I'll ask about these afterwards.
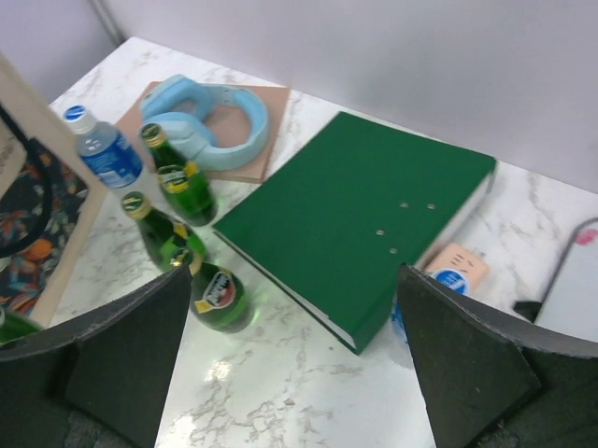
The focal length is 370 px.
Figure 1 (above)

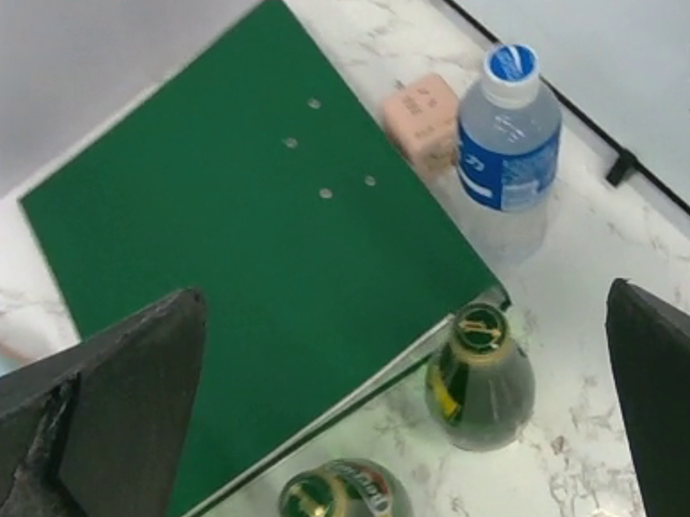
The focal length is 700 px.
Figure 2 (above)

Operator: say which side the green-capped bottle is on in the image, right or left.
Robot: right
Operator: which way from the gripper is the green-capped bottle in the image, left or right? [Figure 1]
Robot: left
